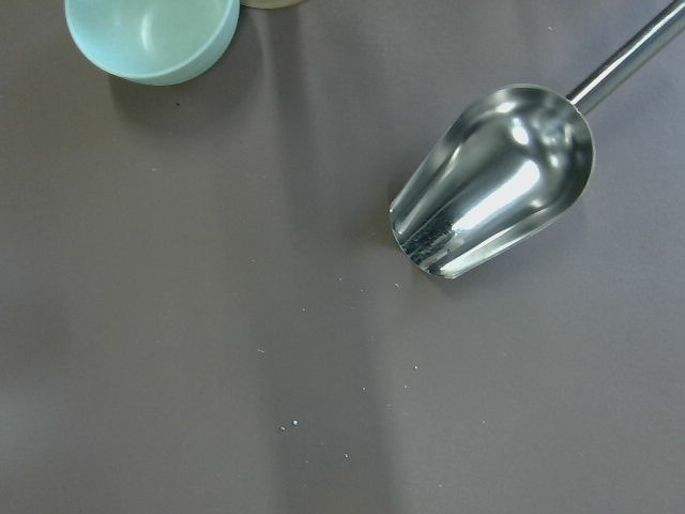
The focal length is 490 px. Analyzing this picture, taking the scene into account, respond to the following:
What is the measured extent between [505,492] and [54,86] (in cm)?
49.2

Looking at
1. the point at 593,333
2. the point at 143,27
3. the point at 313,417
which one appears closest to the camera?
the point at 593,333

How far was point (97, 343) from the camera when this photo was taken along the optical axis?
1.338ft

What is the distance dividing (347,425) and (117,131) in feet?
1.008

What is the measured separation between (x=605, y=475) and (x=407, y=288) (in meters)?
0.188

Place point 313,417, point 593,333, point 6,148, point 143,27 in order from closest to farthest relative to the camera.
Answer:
point 593,333, point 313,417, point 143,27, point 6,148

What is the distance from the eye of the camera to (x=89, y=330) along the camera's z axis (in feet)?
1.345

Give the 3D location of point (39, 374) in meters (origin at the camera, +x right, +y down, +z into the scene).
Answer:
(-0.256, 0.100, 0.414)

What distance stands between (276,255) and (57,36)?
281 millimetres

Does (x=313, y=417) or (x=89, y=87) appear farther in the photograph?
(x=89, y=87)

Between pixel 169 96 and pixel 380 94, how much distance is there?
176mm

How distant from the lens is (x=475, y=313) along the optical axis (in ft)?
1.194

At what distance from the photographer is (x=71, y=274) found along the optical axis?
41.6 cm

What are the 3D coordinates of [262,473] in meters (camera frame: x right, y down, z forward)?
(-0.062, 0.168, 0.380)

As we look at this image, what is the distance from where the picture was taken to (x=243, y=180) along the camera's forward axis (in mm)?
399

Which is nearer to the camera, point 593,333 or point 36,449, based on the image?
point 593,333

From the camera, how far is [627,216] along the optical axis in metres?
0.353

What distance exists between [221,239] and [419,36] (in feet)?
0.730

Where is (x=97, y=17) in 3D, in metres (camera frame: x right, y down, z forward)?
(-0.193, -0.187, 0.388)

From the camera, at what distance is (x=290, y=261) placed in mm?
388

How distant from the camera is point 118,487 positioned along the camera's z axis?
39.7 cm

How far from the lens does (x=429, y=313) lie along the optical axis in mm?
369
